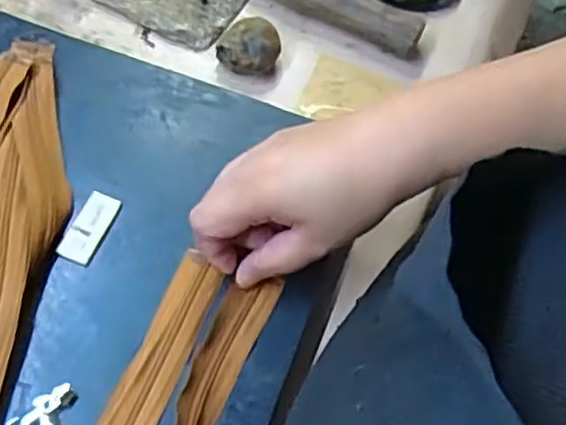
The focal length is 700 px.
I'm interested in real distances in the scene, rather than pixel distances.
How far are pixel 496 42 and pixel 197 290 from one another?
34.2cm

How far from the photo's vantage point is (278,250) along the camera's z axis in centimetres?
40.1

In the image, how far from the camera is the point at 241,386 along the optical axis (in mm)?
406

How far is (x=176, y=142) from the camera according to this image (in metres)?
0.47

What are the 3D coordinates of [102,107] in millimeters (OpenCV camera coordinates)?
(-126, -73, 480)

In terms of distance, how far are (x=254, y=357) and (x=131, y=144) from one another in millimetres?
168

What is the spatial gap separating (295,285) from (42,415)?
16.7 centimetres

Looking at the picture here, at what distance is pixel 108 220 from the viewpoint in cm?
44.1

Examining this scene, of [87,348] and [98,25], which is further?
[98,25]

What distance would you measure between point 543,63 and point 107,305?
0.28 metres

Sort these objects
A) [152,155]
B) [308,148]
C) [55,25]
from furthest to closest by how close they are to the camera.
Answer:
[55,25], [152,155], [308,148]

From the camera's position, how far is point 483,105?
381 mm

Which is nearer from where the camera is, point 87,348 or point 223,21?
point 87,348

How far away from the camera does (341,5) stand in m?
0.55

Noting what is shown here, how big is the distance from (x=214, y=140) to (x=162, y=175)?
0.146 feet

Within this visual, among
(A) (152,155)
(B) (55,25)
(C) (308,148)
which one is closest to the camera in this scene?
(C) (308,148)

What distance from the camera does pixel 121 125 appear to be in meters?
0.48

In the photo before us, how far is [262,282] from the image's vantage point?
16.78 inches

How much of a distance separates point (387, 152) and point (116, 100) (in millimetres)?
210

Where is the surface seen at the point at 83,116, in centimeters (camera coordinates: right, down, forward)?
(-13.7, -6.6, 47.5)

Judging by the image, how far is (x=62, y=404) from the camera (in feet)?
1.26

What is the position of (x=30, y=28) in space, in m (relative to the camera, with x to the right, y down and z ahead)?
(-0.184, -0.134, 0.503)

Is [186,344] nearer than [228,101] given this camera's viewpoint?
Yes
